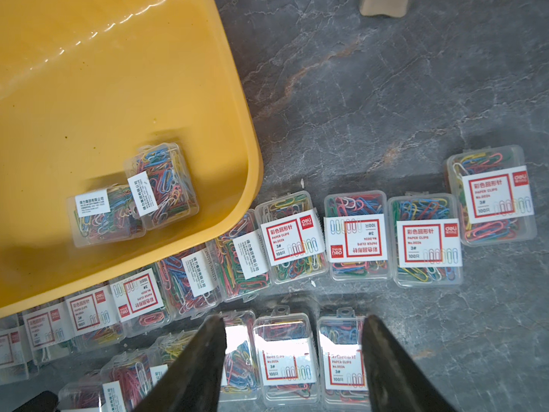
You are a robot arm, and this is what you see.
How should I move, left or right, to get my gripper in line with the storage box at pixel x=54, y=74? left
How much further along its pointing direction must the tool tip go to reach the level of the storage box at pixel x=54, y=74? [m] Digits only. 0.234
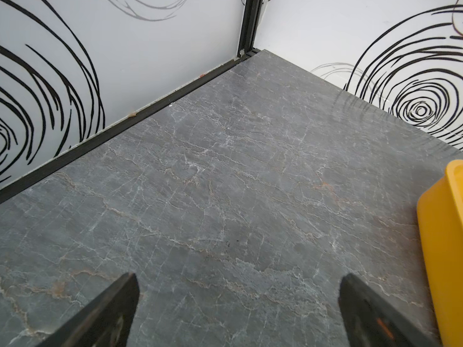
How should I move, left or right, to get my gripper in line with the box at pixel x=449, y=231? right
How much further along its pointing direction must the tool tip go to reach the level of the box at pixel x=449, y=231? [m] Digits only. 0.103
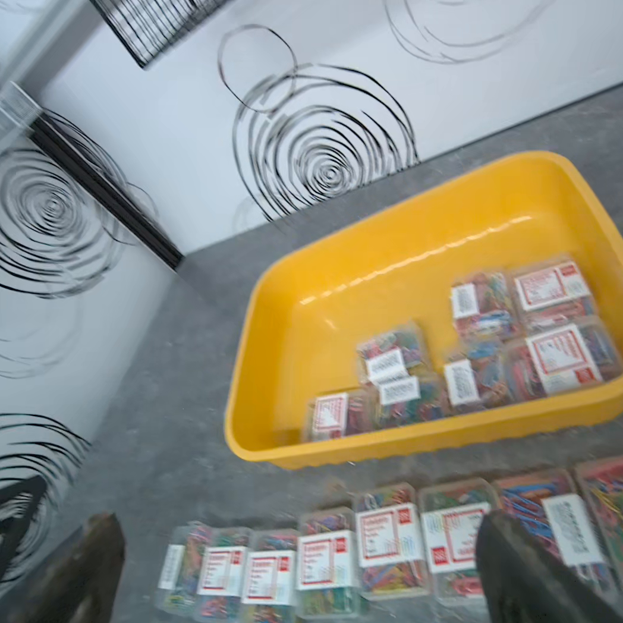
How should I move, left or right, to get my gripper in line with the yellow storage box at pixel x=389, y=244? right
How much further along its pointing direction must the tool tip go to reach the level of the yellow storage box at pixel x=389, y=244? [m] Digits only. 0.383
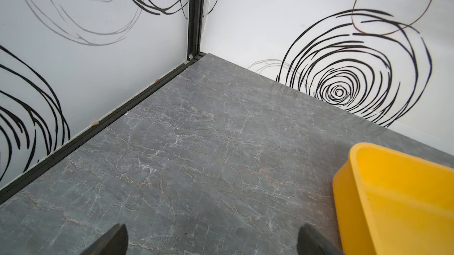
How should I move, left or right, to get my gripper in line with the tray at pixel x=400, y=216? right
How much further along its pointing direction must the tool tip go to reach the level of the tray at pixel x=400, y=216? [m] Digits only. 0.124
